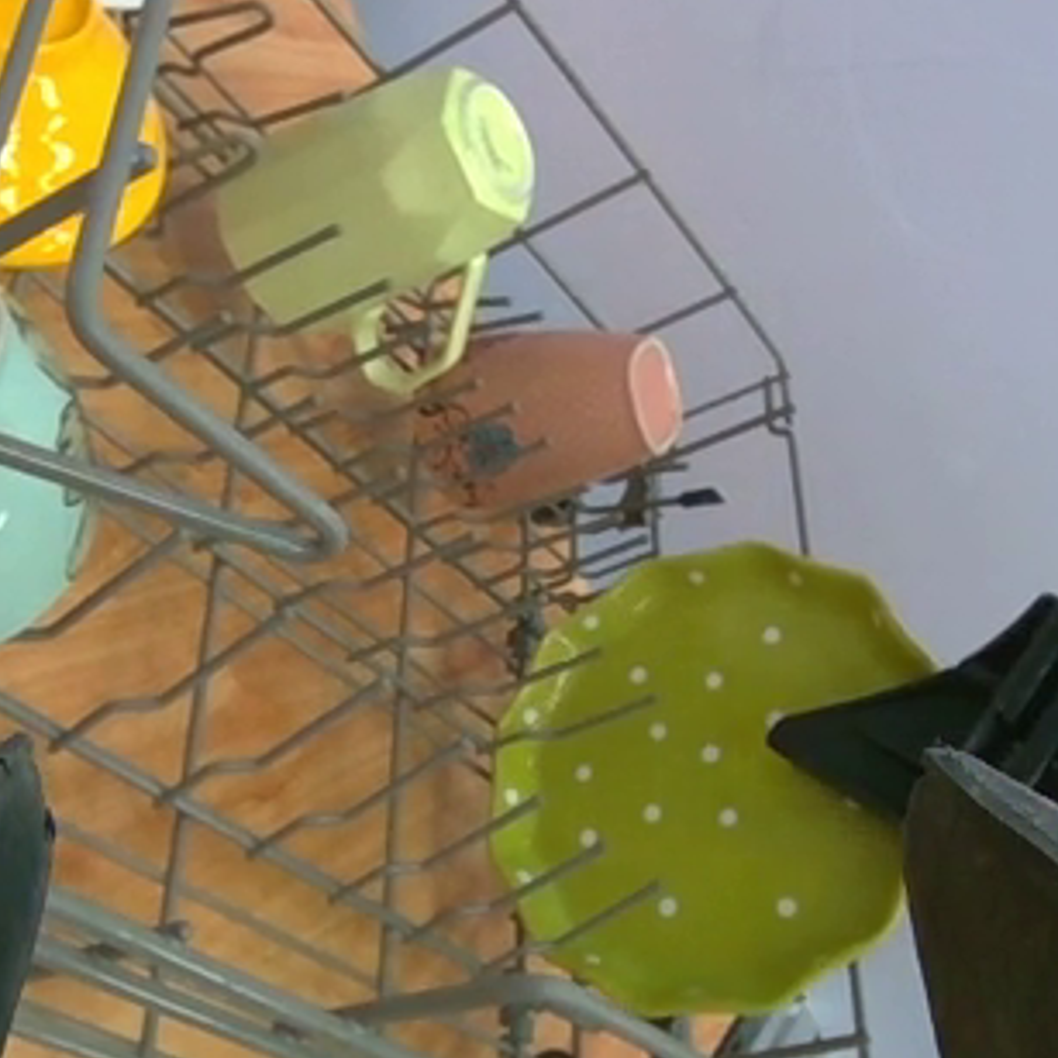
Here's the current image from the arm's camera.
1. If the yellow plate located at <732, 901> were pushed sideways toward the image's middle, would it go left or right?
left
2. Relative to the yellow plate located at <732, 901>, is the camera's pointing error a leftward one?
yes
